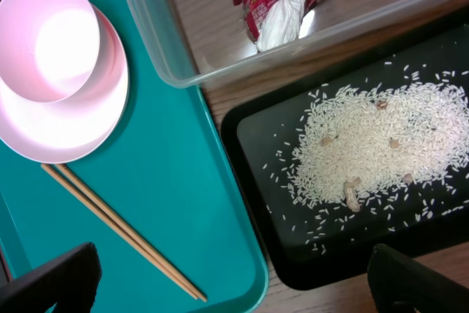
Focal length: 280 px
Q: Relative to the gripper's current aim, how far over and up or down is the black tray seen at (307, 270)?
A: Right by 7.8 centimeters, then down by 16.2 centimeters.
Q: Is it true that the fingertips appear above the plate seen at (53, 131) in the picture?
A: No.
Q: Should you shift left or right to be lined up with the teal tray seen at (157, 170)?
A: Left.
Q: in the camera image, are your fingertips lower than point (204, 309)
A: No.
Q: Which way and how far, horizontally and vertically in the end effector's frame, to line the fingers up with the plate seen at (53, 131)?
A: Left by 21.3 centimeters, then down by 4.0 centimeters.
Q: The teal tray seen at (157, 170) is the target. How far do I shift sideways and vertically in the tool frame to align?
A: Left by 8.7 centimeters, then down by 7.8 centimeters.
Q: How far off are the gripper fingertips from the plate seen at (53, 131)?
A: 32.2 centimeters.
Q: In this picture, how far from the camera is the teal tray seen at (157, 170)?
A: 32.1 centimeters.
